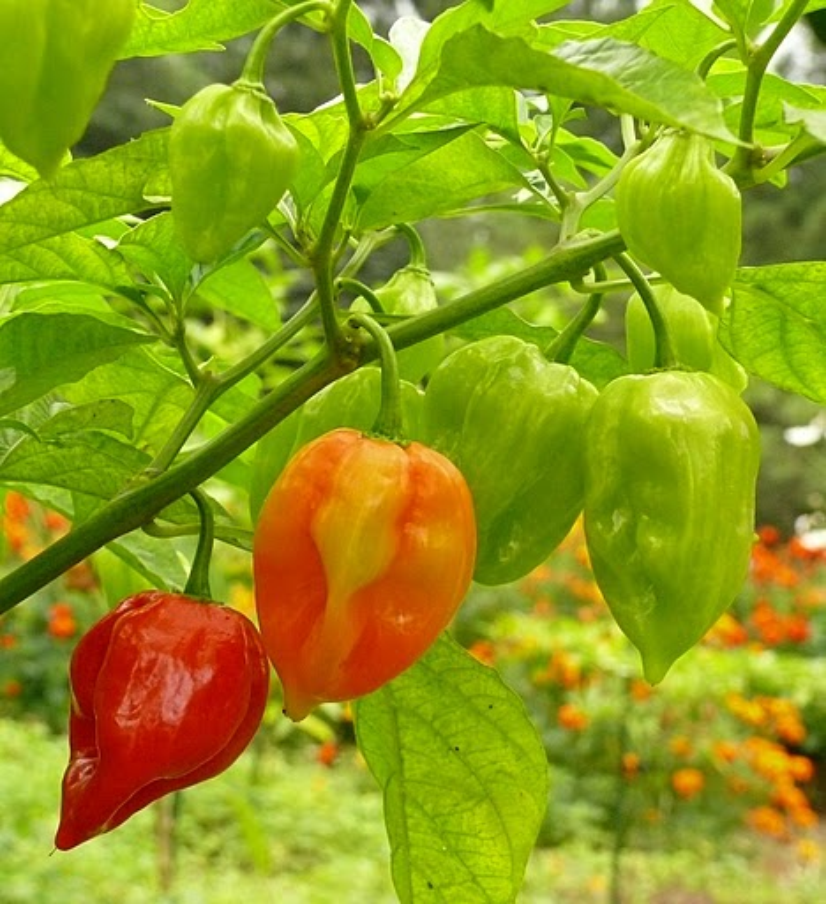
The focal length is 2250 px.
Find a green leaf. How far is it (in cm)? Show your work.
Position in the image: (572, 78)
Endpoints: (424, 57), (720, 103)
Size in the image = √((720 − 424)² + (103 − 57)²) = 300 px
Real size ≈ 4.5 cm
Depth = focal length × real size ÷ size in the image = 2250 × 4.5 ÷ 300 = 33.8 cm
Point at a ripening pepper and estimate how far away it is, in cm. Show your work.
Position in the image: (669, 505)
Endpoints: (655, 682), (673, 371)
Size in the image = √((673 − 655)² + (682 − 371)²) = 312 px
Real size ≈ 5.5 cm
Depth = focal length × real size ÷ size in the image = 2250 × 5.5 ÷ 312 = 39.7 cm
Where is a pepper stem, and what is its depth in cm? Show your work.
Position in the image: (387, 380)
Endpoints: (369, 316), (396, 442)
Size in the image = √((396 − 369)² + (442 − 316)²) = 129 px
Real size ≈ 2.3 cm
Depth = focal length × real size ÷ size in the image = 2250 × 2.3 ÷ 129 = 40.1 cm
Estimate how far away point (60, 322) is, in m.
0.417
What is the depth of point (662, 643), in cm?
40.0
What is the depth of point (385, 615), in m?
0.387
